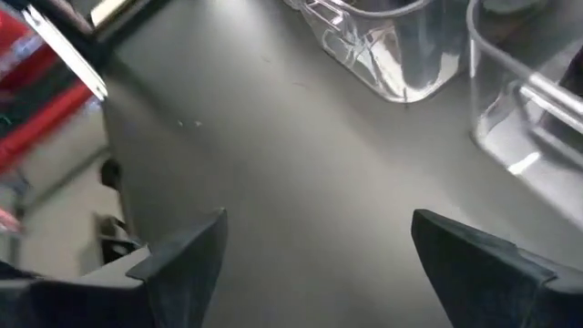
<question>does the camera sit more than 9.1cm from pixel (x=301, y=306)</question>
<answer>yep</answer>
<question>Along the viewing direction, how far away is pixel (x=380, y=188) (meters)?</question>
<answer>0.233m.</answer>
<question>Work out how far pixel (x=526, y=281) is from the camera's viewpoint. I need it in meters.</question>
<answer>The camera is 0.060m from pixel (x=526, y=281).</answer>
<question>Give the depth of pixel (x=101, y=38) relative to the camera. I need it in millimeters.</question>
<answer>Estimated at 522mm.</answer>
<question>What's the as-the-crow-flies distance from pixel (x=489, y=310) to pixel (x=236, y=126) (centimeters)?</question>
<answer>My estimate is 28.4cm.</answer>
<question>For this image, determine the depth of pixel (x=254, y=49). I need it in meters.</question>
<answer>Maybe 0.363m.</answer>
